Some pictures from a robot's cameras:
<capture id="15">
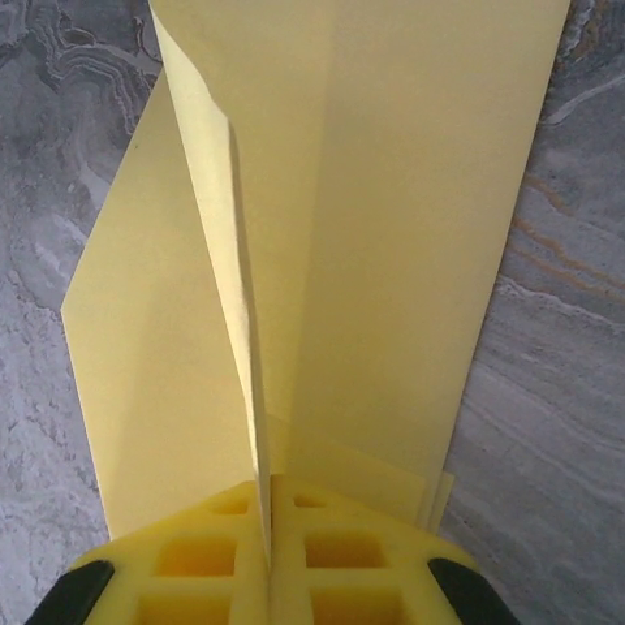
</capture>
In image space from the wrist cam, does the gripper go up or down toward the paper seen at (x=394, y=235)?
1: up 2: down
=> 1
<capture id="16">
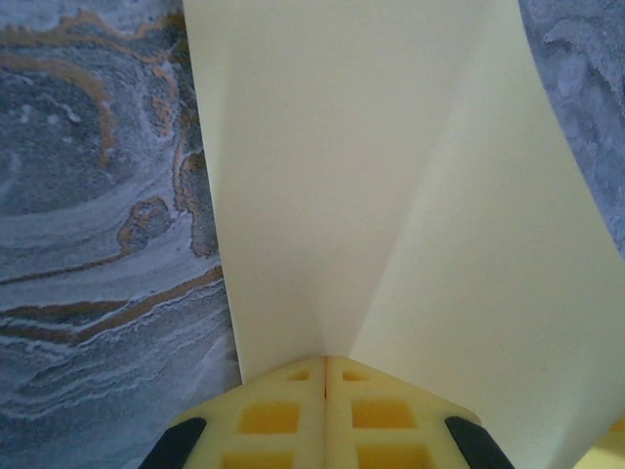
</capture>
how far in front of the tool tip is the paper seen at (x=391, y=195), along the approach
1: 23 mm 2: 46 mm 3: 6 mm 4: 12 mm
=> 1
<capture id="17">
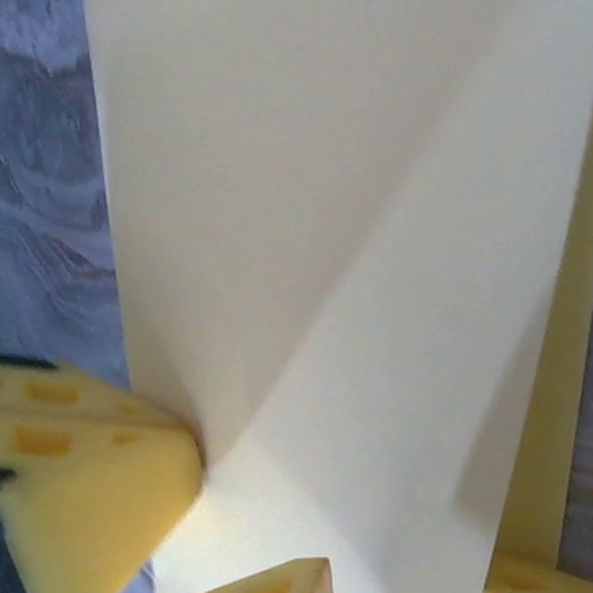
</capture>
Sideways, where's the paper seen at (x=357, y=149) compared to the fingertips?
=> Left 6 mm
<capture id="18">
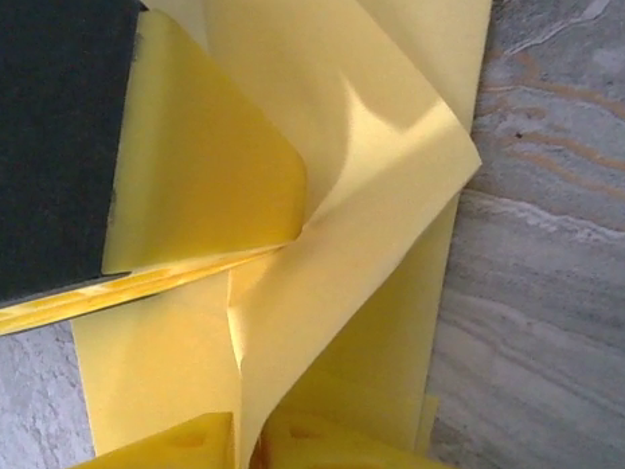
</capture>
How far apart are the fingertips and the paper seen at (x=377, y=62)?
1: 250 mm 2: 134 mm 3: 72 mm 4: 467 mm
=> 3
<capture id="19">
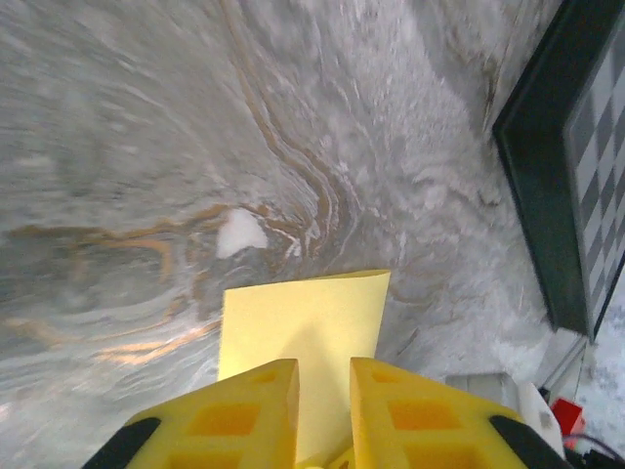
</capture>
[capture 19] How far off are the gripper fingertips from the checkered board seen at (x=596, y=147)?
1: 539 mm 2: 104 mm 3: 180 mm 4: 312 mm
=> 4
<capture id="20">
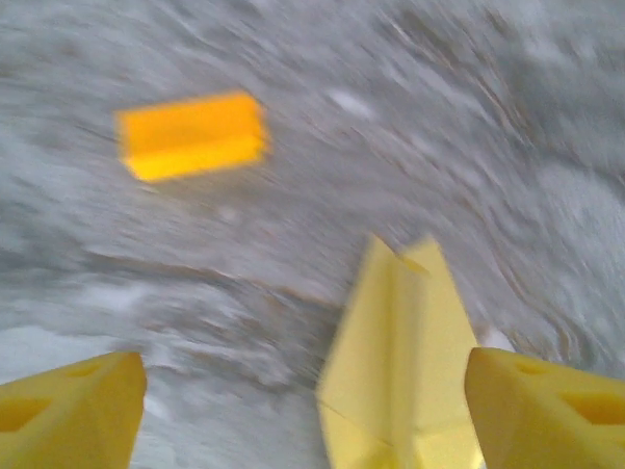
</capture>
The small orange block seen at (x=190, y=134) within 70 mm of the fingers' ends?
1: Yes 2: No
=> 2
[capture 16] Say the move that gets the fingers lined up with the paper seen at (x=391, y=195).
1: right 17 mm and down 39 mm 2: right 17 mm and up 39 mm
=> 2
